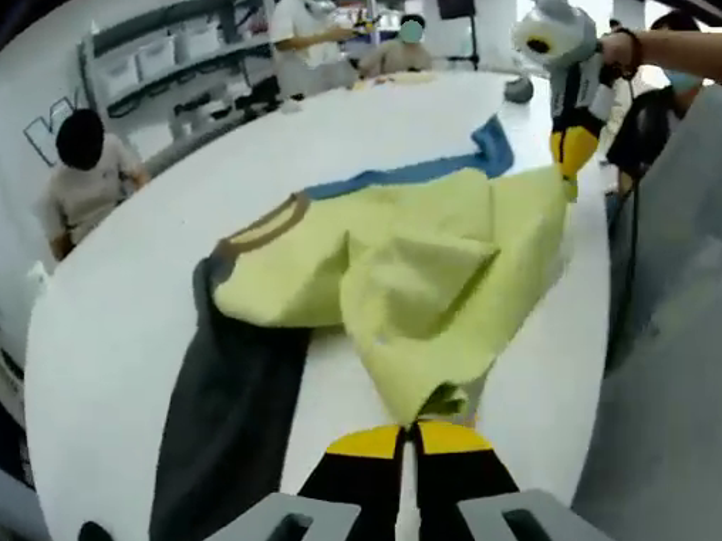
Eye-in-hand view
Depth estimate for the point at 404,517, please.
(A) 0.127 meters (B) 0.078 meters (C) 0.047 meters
A
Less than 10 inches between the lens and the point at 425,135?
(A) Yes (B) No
B
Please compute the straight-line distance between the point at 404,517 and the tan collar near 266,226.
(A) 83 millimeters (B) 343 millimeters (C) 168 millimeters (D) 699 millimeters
B
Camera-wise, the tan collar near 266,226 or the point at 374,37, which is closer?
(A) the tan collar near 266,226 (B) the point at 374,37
A
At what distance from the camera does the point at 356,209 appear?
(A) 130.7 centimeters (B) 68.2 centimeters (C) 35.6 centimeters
C
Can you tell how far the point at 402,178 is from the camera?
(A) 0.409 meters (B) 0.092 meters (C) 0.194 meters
A
